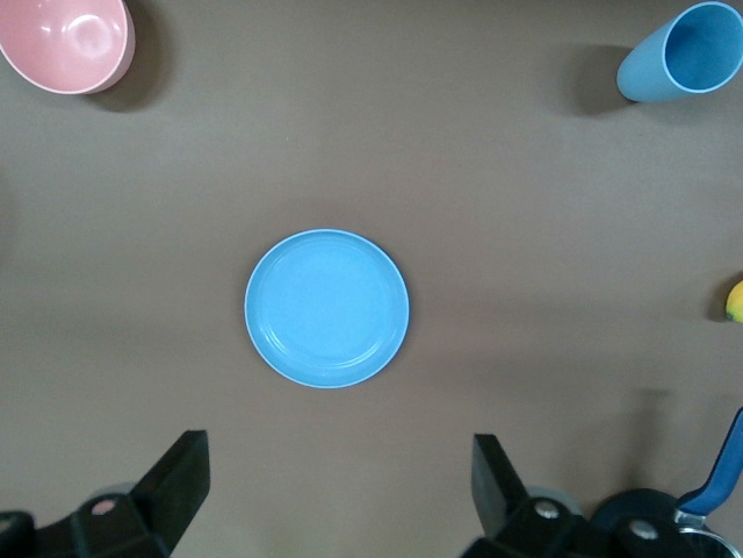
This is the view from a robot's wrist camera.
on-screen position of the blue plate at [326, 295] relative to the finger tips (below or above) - above
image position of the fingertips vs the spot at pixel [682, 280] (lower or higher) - lower
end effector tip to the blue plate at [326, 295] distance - 39.8 centimetres
